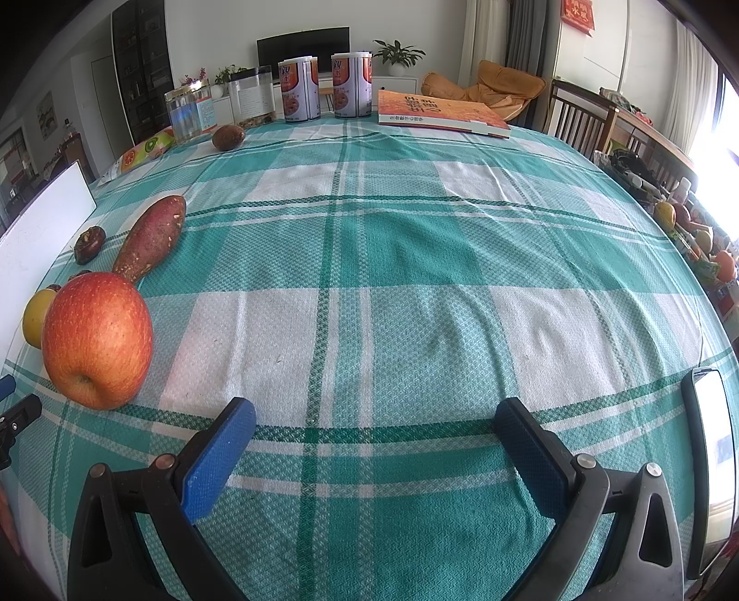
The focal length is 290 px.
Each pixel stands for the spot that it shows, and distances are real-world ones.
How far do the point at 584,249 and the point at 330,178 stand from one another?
0.226 meters

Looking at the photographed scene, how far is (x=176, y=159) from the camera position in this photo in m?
0.329

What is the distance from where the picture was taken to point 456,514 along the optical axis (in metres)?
0.083

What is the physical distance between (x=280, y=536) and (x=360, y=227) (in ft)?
0.583

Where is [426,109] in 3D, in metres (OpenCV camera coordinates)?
(0.079, -0.314, 0.341)

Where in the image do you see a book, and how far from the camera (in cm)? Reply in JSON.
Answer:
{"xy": [438, 113], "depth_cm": 33.3}

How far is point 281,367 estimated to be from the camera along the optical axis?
0.397 ft

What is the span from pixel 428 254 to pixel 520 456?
0.124 metres

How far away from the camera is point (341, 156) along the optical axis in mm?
264

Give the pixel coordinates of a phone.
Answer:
(713, 462)

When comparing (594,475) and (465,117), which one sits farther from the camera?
(465,117)

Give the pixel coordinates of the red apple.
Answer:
(98, 340)

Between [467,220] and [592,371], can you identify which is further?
[467,220]

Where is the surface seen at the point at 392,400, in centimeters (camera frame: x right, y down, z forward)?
(0.8, 3.4, 11.3)

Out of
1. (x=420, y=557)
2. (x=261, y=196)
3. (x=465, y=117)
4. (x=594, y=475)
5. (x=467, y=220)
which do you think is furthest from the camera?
(x=465, y=117)

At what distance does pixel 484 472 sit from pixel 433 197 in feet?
0.637

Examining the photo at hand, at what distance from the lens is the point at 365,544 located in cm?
7.7

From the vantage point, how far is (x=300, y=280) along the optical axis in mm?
153

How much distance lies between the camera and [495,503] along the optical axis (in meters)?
0.084

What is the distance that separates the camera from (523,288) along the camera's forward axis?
15.2cm
